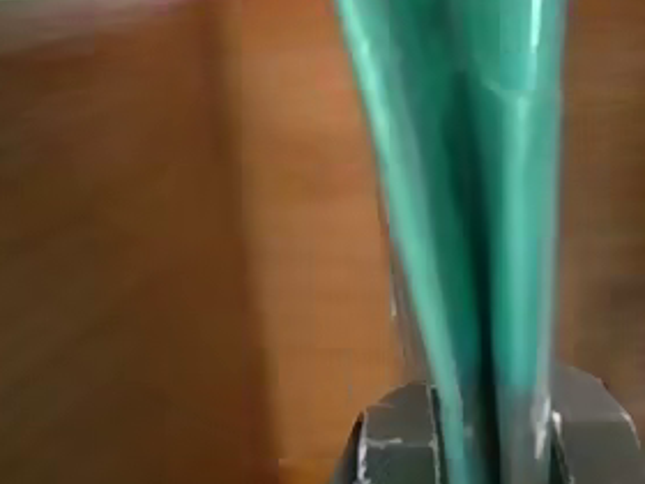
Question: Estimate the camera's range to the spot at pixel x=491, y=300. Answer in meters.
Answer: 0.065

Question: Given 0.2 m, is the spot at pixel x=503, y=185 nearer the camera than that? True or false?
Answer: true

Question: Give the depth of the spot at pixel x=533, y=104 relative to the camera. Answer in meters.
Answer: 0.061

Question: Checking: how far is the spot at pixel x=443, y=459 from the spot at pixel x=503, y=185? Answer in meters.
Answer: 0.022

